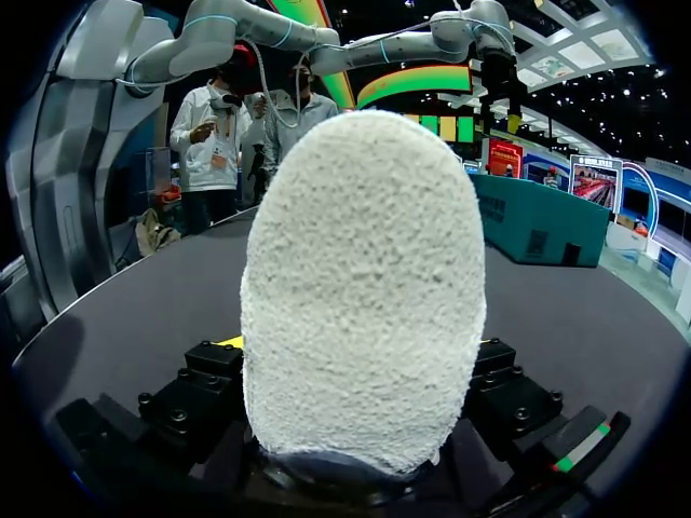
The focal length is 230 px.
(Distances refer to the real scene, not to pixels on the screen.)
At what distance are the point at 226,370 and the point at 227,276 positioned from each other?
0.677 feet

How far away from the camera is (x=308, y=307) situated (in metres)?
0.05

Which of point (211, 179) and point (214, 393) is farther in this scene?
point (211, 179)

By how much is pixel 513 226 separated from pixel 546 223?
0.221 feet

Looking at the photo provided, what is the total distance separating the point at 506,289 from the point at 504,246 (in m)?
0.17

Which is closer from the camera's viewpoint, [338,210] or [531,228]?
[338,210]

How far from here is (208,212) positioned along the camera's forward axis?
109.6 cm

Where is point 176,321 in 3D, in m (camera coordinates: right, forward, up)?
(-0.156, 0.155, -0.065)

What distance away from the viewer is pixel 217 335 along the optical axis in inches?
5.90

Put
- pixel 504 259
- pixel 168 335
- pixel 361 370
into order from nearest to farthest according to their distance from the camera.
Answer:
pixel 361 370 < pixel 168 335 < pixel 504 259

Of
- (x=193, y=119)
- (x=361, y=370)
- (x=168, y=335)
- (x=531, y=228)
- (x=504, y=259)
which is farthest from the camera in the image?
(x=193, y=119)

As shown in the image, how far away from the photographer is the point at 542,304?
7.61 inches

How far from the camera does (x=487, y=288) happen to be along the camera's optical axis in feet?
0.78

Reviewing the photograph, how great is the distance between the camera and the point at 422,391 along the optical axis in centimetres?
4.6

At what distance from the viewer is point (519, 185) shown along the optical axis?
308 mm

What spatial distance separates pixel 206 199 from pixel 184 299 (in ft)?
3.58

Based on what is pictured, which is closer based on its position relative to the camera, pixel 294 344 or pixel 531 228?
pixel 294 344

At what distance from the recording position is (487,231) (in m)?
0.43

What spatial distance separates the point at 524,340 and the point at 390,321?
18.6cm

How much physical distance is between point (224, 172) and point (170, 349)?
46.86 inches

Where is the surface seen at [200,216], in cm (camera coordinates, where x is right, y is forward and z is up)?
(-80.0, 102.4, 17.0)

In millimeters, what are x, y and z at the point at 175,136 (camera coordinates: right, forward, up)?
(-881, 797, 563)

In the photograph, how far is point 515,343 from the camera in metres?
0.14
